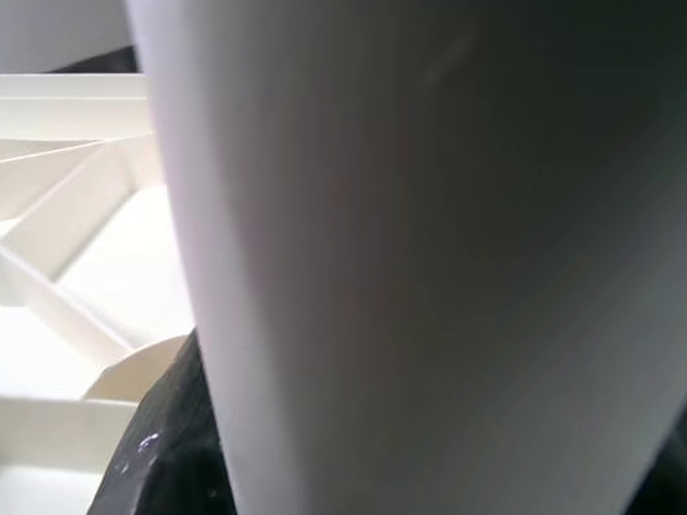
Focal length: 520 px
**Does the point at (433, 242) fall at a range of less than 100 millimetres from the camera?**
Yes.

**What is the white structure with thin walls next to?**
It is next to the big, blurry grey object, which is to its right.

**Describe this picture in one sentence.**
A blurry, pale grey object very close to the camera fills most of the view, with a white structure split up by thin walls on the left and shiny black parts near the bottom.

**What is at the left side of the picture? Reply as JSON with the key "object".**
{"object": "white structure with thin dividing walls"}

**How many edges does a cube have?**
12 edges

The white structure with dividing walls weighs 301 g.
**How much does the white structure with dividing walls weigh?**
301 g

